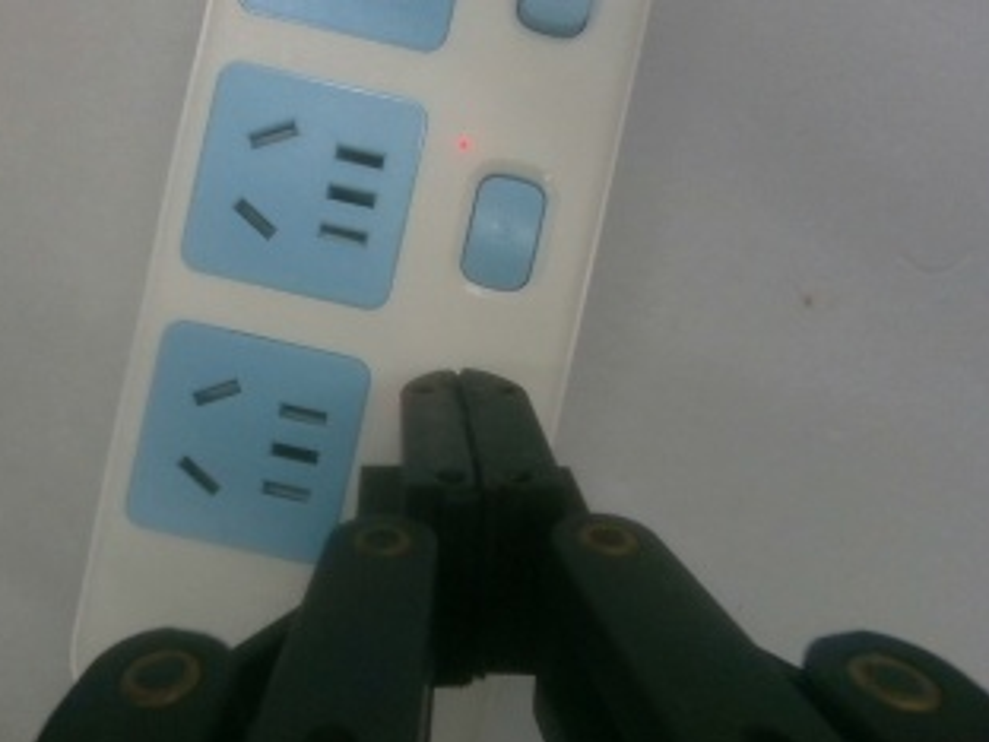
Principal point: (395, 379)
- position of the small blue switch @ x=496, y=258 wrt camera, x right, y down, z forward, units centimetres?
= (1.6, -2.0, 11.1)
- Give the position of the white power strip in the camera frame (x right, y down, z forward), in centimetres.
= (0.0, -3.9, 11.0)
